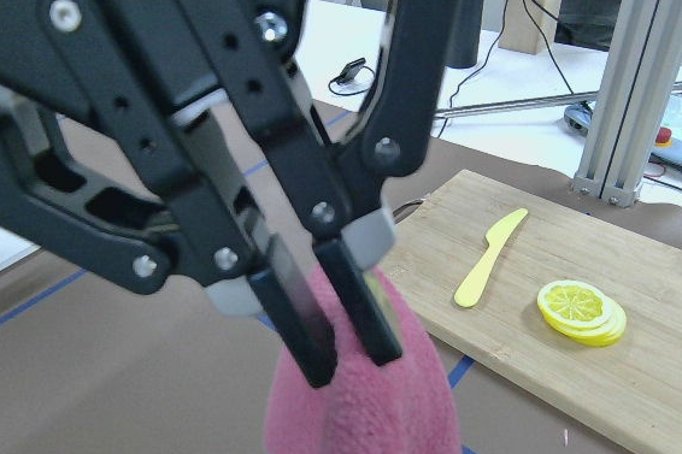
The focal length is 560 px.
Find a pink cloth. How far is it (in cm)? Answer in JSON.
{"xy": [374, 434], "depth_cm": 14.8}
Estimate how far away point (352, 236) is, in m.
0.132
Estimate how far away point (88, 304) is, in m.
0.594
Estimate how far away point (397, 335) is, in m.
0.151
